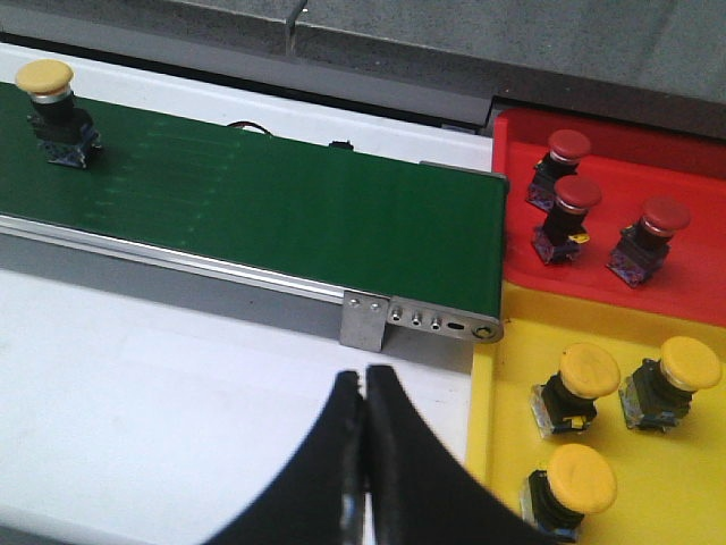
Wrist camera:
- How far from the camera would you say point (x=89, y=208) is? Roughly is fine. Reply in plain English.
- Relative to the camera, point (x=89, y=208) sits at a depth of 42 cm.
- Figure out whether point (x=203, y=137) or point (x=474, y=368) is nearer the camera. Reply in plain English.
- The nearer to the camera, of point (x=474, y=368) and point (x=203, y=137), is point (x=474, y=368).
- Point (x=36, y=198) closer than 20 cm to the lens? Return a boolean.
- false
